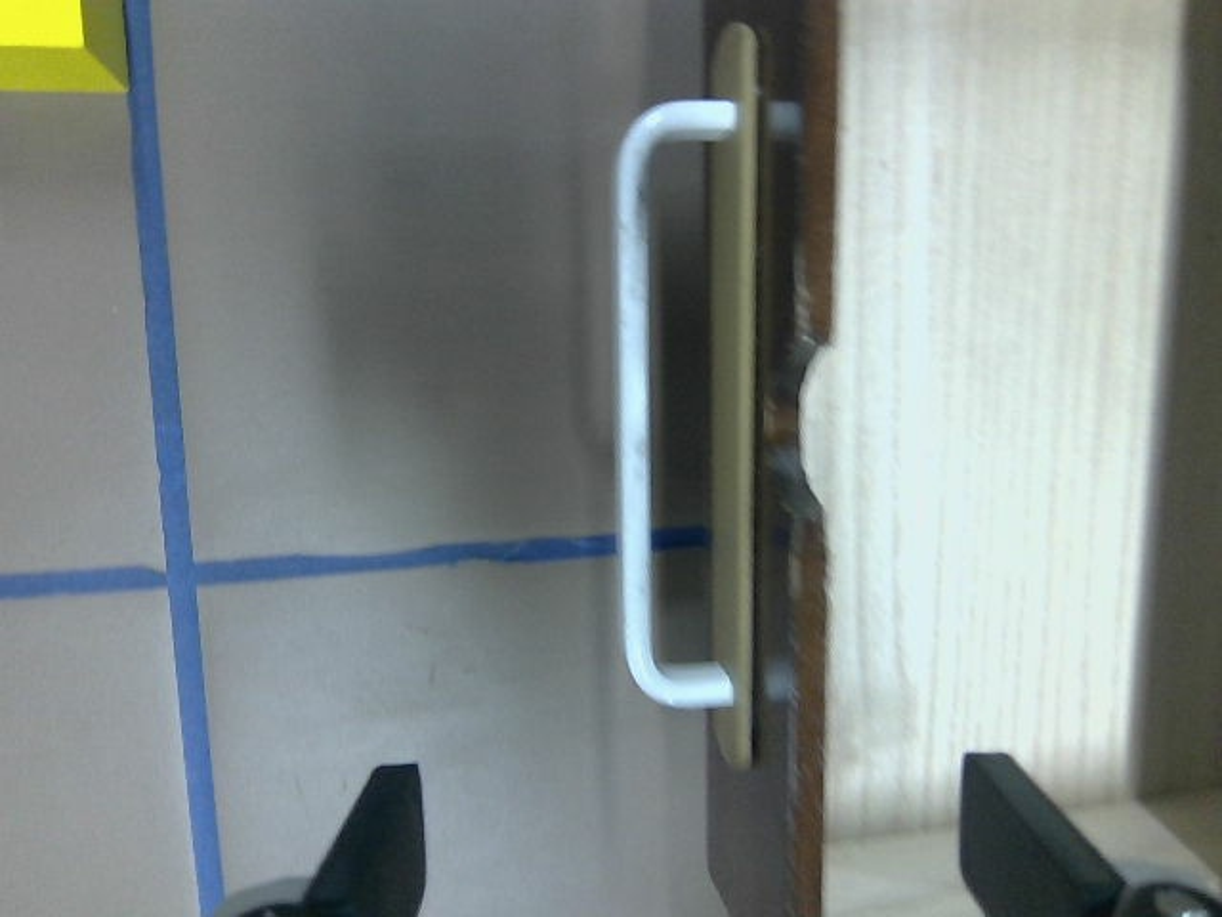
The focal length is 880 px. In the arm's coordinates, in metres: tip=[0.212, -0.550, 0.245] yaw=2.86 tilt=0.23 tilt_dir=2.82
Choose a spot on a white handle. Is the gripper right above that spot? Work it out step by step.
White handle: at (694, 123)
Spot straight below the gripper: (520, 529)
Offset right in the picture ≈ 0.037 m
Offset up in the picture ≈ 0.144 m
Picture right, in the arm's axes = (cos(yaw), sin(yaw)) = (cos(2.86), sin(2.86)) = (-0.961, 0.278)
Picture up, in the arm's axes = (-sin(yaw), cos(yaw)) = (-0.278, -0.961)
Move = offset right × picture right + offset up × picture up = 0.037 × (-0.961, 0.278) + 0.144 × (-0.278, -0.961) = (-0.076, -0.128) m
Target = tip + move = (0.212, -0.550) + (-0.076, -0.128) = (0.136, -0.678) m
Length of the move = √((-0.076)² + (-0.128)²) = 0.149 m
Lined up (within 0.02 m)? 0.149 ≥ 0.02, so no
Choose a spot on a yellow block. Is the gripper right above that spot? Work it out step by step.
Yellow block: at (62, 46)
Spot straight below the gripper: (520, 529)
Offset right in the picture ≈ -0.159 m
Offset up in the picture ≈ 0.185 m
Picture right, in the arm's axes = (cos(yaw), sin(yaw)) = (cos(2.86), sin(2.86)) = (-0.961, 0.278)
Picture up, in the arm's axes = (-sin(yaw), cos(yaw)) = (-0.278, -0.961)
Move = offset right × picture right + offset up × picture up = -0.159 × (-0.961, 0.278) + 0.185 × (-0.278, -0.961) = (0.101, -0.222) m
Target = tip + move = (0.212, -0.550) + (0.101, -0.222) = (0.313, -0.772) m
Length of the move = √(0.101² + (-0.222)²) = 0.244 m
Lined up (within 0.02 m)? 0.244 ≥ 0.02, so no
